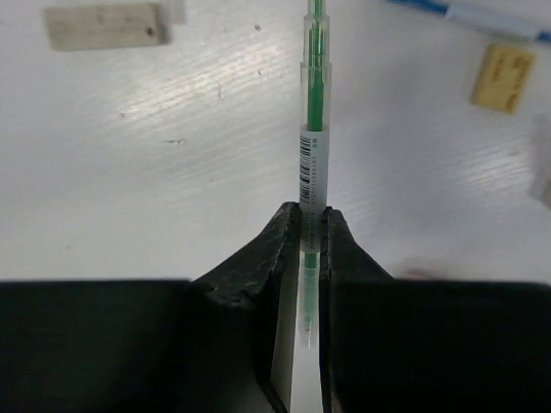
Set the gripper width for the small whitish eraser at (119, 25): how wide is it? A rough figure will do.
0.02 metres
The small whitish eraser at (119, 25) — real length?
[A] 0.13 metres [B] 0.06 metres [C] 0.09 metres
B
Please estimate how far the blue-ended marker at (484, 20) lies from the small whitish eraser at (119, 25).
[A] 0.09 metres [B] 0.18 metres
B
